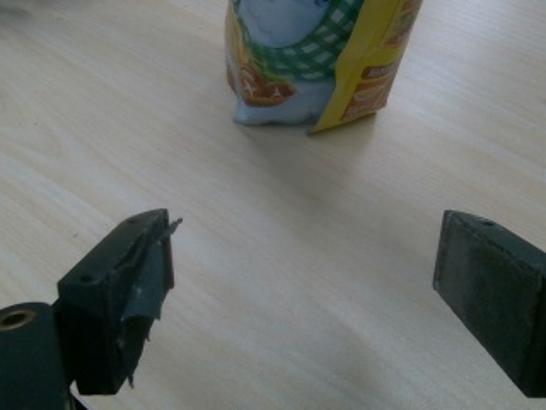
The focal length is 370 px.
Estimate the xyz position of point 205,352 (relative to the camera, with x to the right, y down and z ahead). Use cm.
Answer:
(-2.4, 5.1, 12.9)

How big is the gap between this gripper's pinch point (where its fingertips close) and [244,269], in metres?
0.043

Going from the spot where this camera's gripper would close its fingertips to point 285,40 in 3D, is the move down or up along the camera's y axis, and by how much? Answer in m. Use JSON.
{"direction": "up", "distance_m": 0.066}

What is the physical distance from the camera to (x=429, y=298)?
14.3 centimetres

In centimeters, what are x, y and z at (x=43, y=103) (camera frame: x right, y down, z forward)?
(-12.0, -5.3, 19.1)

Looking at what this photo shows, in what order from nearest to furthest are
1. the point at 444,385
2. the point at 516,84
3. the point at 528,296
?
the point at 528,296 < the point at 444,385 < the point at 516,84

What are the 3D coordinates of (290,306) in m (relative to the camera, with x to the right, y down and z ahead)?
(0.007, 0.038, 0.139)

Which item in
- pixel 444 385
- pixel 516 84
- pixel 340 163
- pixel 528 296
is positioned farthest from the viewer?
pixel 516 84

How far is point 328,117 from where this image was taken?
165 mm

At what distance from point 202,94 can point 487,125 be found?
15.2 cm

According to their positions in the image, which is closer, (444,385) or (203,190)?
(444,385)

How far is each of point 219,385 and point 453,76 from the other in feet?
0.675

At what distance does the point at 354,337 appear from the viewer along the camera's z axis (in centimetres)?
13.4

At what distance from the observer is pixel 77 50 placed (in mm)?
215

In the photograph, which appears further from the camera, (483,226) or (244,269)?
(244,269)

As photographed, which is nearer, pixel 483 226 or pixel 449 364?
pixel 483 226

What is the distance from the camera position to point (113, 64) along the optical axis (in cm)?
21.0

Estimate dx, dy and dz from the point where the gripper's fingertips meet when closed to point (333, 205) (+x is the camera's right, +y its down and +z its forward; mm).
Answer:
(19, -6, 52)

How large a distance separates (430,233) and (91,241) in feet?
0.466

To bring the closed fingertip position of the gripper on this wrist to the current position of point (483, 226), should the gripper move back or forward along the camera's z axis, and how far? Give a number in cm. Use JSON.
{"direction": "back", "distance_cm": 2.6}

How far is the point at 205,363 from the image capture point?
0.127m

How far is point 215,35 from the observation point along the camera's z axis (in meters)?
0.229

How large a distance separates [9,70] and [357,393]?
0.236m

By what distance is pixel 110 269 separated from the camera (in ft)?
0.217

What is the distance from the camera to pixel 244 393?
0.123m

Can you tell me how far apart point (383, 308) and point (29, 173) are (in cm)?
16.4
